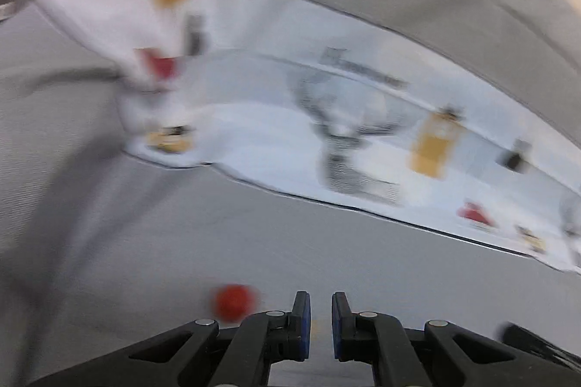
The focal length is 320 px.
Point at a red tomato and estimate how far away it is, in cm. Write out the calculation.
Pixel: (235, 300)
Edges: (212, 303), (255, 303)
Size in the image = 255 - 212 = 43 px
Real size ≈ 3.5 cm
Depth = focal length · real size / size in the image = 320 · 3.5 / 43 = 26.0 cm
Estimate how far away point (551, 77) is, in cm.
42.2
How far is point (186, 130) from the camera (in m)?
0.388
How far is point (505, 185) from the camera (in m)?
0.546
